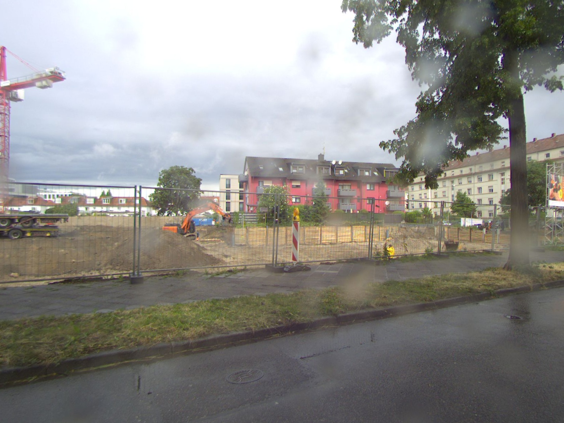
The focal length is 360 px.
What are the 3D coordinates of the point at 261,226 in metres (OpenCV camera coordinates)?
(-2.78, 1.89, 48.00)

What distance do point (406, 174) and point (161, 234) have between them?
2473cm

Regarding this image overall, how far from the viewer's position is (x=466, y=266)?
10028mm

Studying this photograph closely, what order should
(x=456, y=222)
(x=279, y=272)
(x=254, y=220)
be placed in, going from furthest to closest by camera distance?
(x=456, y=222), (x=254, y=220), (x=279, y=272)

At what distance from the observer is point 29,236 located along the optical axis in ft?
87.8

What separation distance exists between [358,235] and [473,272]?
1916 inches

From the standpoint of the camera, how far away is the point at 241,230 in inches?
1842

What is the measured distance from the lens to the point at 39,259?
84.2 ft

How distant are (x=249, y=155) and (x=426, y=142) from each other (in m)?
65.5

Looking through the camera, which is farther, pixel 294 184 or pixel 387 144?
pixel 294 184

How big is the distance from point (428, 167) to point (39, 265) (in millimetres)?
26924

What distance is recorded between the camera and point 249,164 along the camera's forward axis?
6993 centimetres

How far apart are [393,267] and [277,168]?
6120 cm

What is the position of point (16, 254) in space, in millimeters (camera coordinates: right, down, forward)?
(-18855, 2973, 25203)

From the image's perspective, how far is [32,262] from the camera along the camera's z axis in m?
25.3

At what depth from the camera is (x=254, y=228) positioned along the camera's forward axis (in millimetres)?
47532

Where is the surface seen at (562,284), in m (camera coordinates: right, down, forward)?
(6.84, 1.71, 8.65)

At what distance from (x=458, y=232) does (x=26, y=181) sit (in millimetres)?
68849

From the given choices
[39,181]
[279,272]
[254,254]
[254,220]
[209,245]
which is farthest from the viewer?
[254,220]

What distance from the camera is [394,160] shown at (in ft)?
32.6

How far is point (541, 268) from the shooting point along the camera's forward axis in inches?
367

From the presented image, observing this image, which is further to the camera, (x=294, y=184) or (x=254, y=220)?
(x=294, y=184)

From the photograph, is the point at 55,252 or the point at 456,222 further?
the point at 456,222
